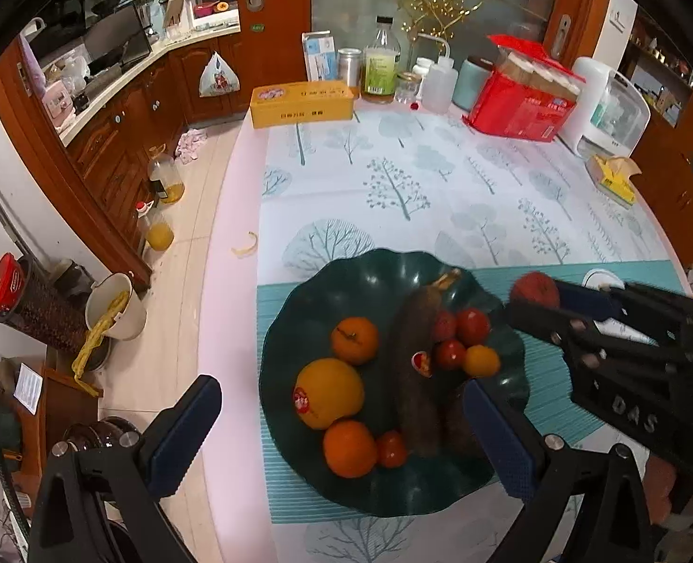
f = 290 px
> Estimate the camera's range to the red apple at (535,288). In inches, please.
5.3 inches
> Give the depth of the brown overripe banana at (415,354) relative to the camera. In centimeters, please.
21.1 centimeters
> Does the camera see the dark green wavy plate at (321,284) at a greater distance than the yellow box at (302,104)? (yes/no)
no
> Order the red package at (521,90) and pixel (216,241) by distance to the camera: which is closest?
pixel (216,241)
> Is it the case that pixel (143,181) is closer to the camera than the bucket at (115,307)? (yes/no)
no
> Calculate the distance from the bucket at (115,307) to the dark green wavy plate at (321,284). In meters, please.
1.107 meters
